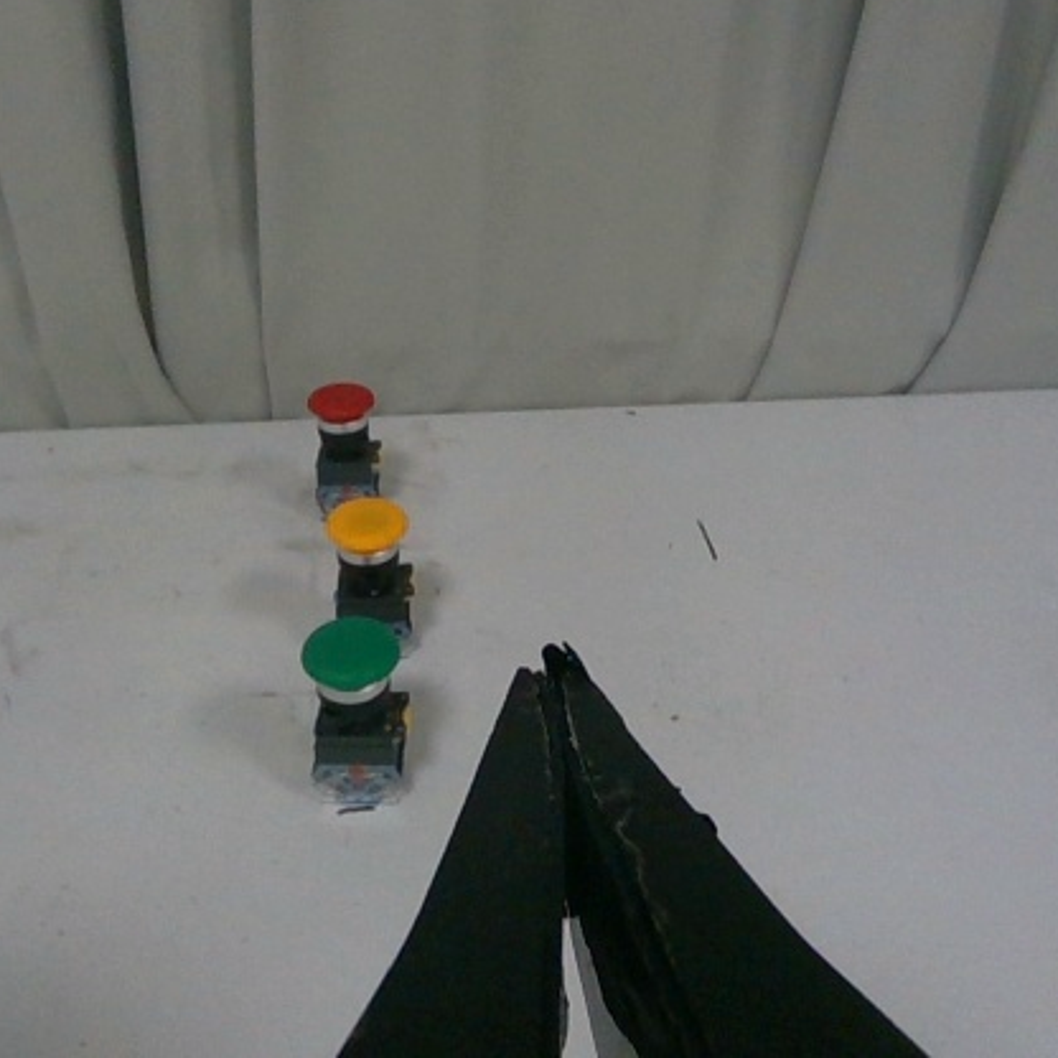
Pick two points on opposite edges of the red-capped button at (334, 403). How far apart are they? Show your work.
True size ≈ 3.5 cm
Edge pixels: (309, 403), (372, 403)
Apparent size = 372 − 309 = 63 px
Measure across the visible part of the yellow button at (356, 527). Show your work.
True size ≈ 3.5 cm
Edge pixels: (330, 533), (404, 518)
Apparent size = √((404 − 330)² + (533 − 518)²) = 76 px
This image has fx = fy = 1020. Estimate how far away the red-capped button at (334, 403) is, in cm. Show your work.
Distance = focal length × true size / apparent size = 1020 × 3.5 / 63 = 56.7 cm
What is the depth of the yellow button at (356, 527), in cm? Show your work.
Distance = focal length × true size / apparent size = 1020 × 3.5 / 76 = 47.0 cm
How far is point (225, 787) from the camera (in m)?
0.429
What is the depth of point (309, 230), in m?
0.608
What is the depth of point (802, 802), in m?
0.414
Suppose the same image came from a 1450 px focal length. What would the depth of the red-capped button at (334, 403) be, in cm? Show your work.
Distance = focal length × true size / apparent size = 1450 × 3.5 / 63 = 80.6 cm
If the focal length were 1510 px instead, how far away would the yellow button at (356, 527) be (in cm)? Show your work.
Distance = focal length × true size / apparent size = 1510 × 3.5 / 76 = 69.5 cm
